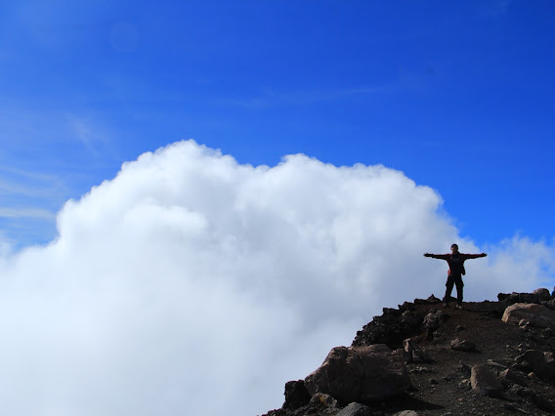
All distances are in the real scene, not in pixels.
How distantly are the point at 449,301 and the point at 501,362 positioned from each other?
7.57 meters

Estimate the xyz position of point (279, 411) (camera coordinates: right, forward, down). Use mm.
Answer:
(83, 17000, 6434)

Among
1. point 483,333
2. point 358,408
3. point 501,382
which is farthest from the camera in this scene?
point 483,333

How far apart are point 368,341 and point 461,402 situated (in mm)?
7825

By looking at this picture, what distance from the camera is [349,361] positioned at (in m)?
15.7

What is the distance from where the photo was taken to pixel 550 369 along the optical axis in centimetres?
1778

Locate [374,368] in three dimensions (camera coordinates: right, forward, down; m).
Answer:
(2.84, 15.71, 4.68)

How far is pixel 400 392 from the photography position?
51.2ft

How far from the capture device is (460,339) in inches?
802

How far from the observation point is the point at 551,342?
21.0 metres

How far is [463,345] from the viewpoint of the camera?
1973cm

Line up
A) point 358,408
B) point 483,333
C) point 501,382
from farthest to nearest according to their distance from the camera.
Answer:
point 483,333, point 501,382, point 358,408

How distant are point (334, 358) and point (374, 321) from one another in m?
8.46

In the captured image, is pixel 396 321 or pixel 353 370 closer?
pixel 353 370

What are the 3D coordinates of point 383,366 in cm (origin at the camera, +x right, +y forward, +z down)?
(313, 1590, 468)

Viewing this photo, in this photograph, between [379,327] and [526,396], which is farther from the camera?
[379,327]

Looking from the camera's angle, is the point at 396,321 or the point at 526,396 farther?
the point at 396,321

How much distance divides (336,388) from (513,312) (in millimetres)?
11263

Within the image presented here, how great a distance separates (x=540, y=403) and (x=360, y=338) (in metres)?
8.78

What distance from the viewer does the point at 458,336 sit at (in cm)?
2114

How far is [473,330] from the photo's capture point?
21570 mm

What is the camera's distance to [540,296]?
26.1 m

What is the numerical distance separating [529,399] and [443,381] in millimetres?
2458
